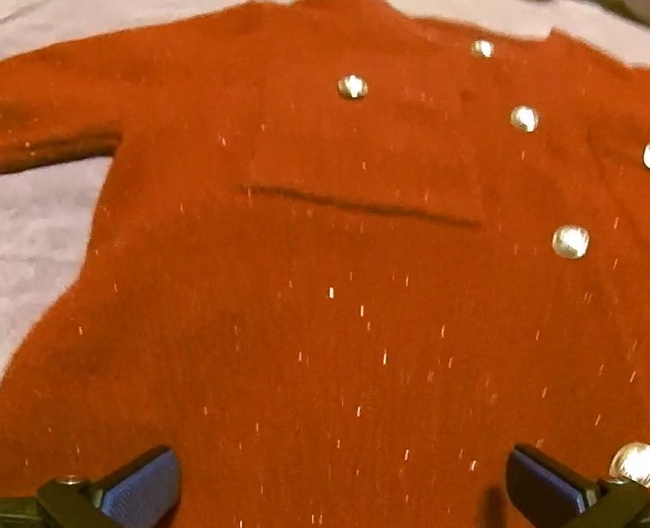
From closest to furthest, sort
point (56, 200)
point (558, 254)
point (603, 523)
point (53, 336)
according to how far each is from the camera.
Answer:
point (603, 523), point (53, 336), point (558, 254), point (56, 200)

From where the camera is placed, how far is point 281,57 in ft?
1.089

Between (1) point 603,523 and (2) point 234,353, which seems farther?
(2) point 234,353

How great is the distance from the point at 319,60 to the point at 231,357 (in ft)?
0.778

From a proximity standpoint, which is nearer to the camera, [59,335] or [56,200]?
[59,335]

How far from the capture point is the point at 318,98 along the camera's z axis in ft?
0.957

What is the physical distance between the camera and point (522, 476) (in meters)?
0.115

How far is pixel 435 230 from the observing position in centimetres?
22.2

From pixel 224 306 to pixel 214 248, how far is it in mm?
27

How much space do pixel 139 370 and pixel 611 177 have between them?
0.282 metres

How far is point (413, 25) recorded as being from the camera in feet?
1.305

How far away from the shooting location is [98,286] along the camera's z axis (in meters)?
0.174

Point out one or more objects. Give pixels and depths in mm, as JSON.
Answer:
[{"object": "red cardigan", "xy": [353, 297], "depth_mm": 191}]

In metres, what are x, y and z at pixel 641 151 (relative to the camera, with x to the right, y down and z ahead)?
(0.223, -0.087, 0.310)

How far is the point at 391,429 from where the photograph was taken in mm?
156

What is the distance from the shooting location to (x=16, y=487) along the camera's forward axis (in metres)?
0.126

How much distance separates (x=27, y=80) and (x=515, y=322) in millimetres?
355

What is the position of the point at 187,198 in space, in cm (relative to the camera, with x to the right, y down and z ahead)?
(-5.8, -2.9, 21.1)
